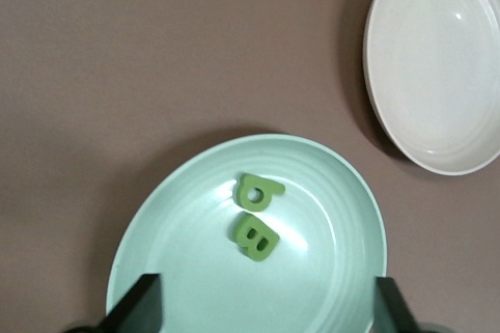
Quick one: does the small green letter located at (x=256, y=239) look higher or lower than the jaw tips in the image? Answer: Higher
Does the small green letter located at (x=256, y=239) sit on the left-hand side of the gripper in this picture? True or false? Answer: True
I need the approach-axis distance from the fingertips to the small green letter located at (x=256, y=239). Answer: Approximately 11.4 centimetres
